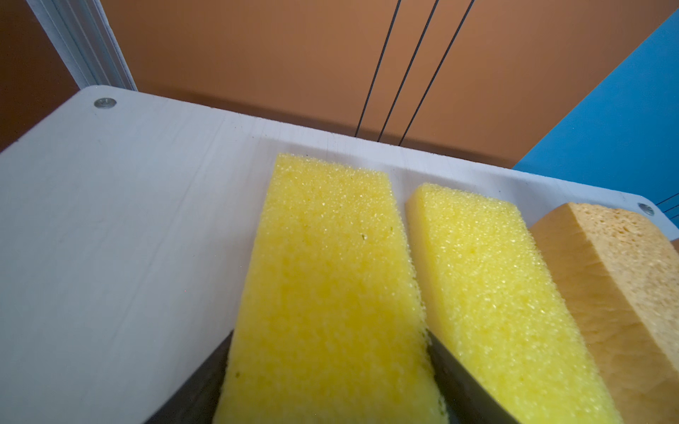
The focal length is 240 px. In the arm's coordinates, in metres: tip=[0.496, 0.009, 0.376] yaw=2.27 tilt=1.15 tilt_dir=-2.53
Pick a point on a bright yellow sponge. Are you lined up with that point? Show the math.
Bright yellow sponge: at (498, 317)
Going straight down, the gripper lands at: (322, 352)
Offset right in the picture ≈ 0.076 m
Offset up in the picture ≈ 0.012 m
Picture right, in the arm's axes = (cos(yaw), sin(yaw)) = (cos(2.27), sin(2.27)) = (-0.644, 0.765)
Picture up, in the arm's axes = (-sin(yaw), cos(yaw)) = (-0.765, -0.644)
Move = offset right · picture right + offset up · picture up = 0.076 · (-0.644, 0.765) + 0.012 · (-0.765, -0.644) = (-0.058, 0.050) m
Goal = tip + move = (0.496, 0.009) + (-0.058, 0.050) = (0.438, 0.059) m
Distance to move = √((-0.058)² + 0.050²) = 0.077 m
Lined up (within 0.02 m)? 0.077 ≥ 0.02, so no
